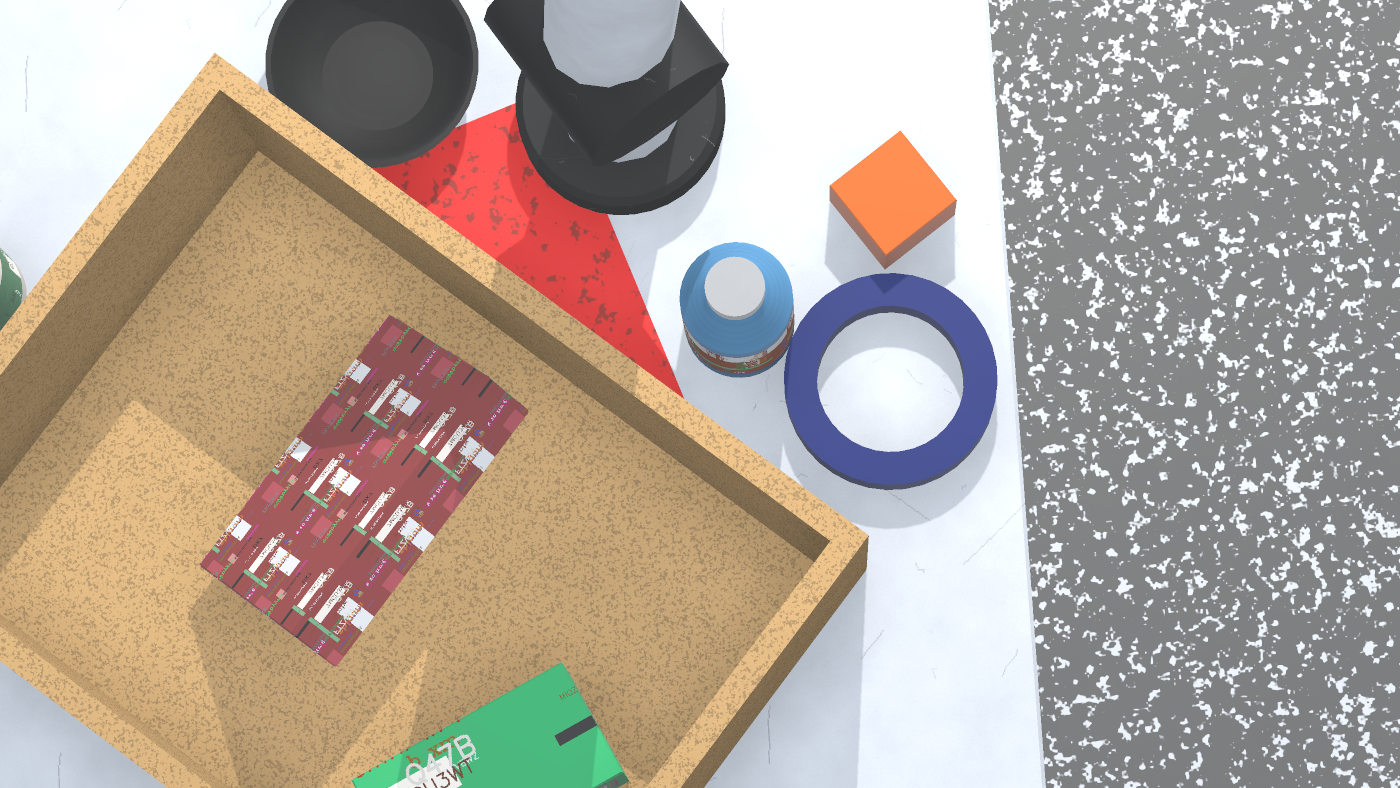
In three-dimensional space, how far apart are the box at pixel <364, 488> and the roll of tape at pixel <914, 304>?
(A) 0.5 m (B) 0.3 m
(B) 0.3 m
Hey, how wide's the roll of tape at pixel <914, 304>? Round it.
0.1 m
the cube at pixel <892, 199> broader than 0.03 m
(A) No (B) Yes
(B) Yes
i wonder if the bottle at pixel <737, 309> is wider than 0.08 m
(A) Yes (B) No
(B) No
